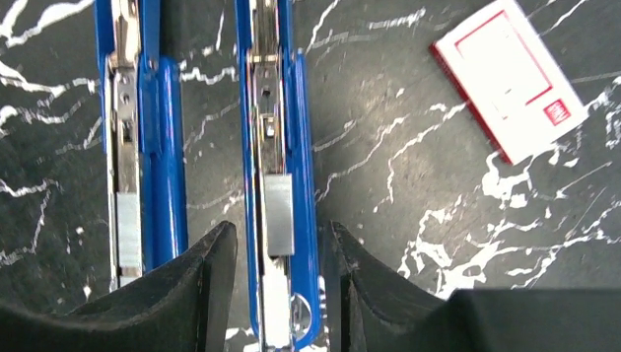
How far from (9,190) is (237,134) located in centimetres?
13.4

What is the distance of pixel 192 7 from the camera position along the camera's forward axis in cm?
21.4

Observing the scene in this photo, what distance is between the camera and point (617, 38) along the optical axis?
20.1 centimetres

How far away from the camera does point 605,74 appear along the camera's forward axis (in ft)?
0.665

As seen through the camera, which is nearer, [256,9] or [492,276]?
[256,9]

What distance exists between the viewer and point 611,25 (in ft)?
0.658

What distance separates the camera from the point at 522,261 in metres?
0.215

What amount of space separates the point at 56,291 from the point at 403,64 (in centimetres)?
22.5

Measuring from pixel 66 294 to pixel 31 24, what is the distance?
148 mm

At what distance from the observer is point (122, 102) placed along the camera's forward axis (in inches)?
7.66

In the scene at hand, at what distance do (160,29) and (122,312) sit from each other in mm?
182

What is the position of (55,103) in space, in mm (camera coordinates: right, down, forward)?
(-136, -39, 224)

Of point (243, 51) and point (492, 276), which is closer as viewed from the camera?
point (243, 51)

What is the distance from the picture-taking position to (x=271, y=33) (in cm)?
18.7

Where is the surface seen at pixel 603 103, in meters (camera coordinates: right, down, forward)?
(0.139, -0.035, 0.204)

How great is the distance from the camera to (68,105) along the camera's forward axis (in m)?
0.224

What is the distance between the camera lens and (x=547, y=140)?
19.7cm

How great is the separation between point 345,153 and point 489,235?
83 mm

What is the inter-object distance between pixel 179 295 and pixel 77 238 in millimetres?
182

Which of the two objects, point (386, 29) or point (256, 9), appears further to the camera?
point (386, 29)

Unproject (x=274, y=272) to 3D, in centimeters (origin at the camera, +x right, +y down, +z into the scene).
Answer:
(-1.6, 4.3, 18.9)
